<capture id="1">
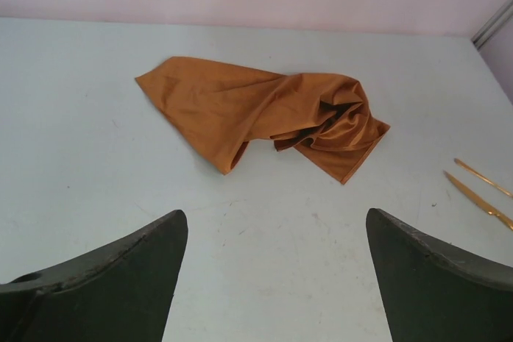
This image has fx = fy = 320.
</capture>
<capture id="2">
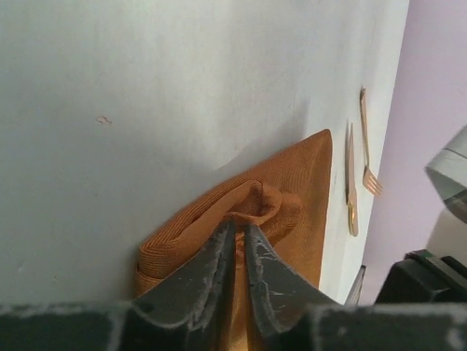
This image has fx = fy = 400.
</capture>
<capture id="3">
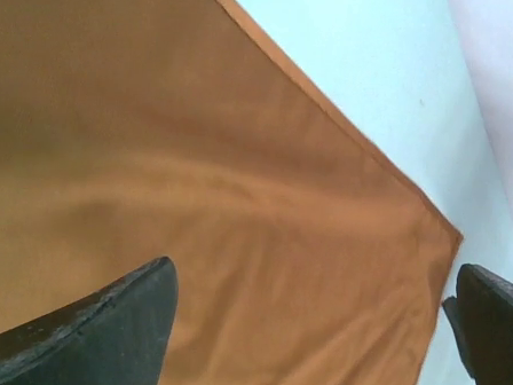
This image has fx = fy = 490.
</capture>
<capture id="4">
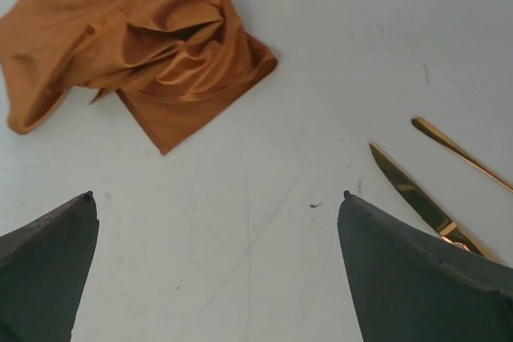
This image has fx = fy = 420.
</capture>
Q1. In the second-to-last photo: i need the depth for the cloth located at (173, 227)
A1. Depth: 21.0 cm.

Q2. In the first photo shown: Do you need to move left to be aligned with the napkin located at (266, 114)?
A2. Yes

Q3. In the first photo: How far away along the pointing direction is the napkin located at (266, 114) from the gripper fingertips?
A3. Roughly 34.9 cm.

